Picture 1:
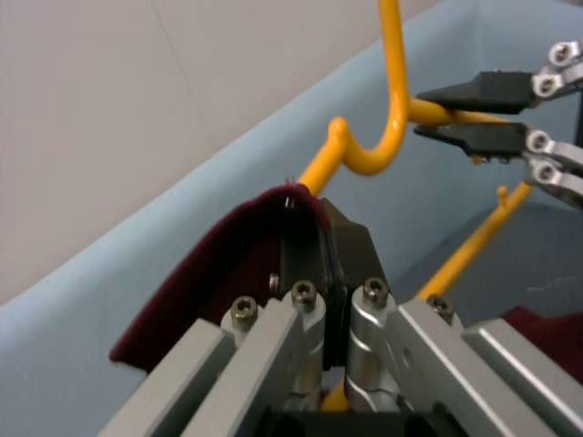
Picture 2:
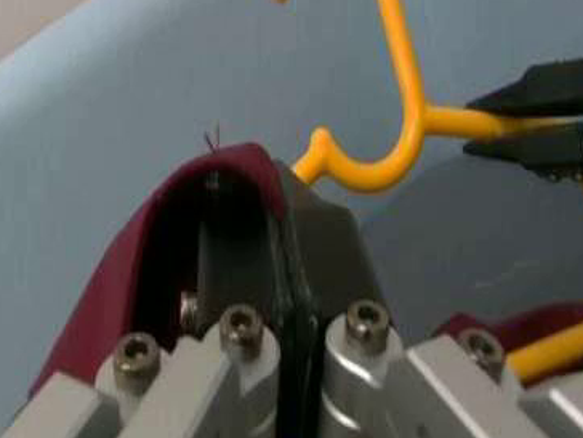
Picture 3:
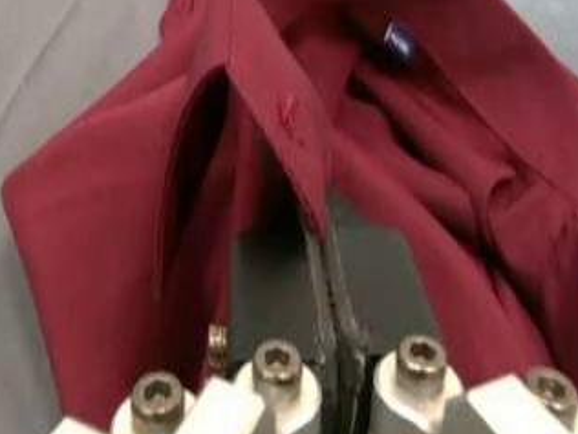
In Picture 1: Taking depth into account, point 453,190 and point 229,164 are 52.0 cm apart.
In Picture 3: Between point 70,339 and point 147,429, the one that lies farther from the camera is point 70,339.
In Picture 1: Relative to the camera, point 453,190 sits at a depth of 68.8 cm.
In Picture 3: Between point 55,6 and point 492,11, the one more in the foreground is point 492,11.
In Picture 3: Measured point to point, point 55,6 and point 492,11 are 21.6 cm apart.
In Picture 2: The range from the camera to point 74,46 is 54.3 cm.
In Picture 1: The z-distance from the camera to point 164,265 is 54.7 cm.
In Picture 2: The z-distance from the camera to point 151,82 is 57.4 cm.
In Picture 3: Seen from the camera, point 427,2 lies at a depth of 25.5 cm.
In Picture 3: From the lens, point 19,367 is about 20.2 cm away.
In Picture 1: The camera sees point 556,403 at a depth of 6.0 cm.
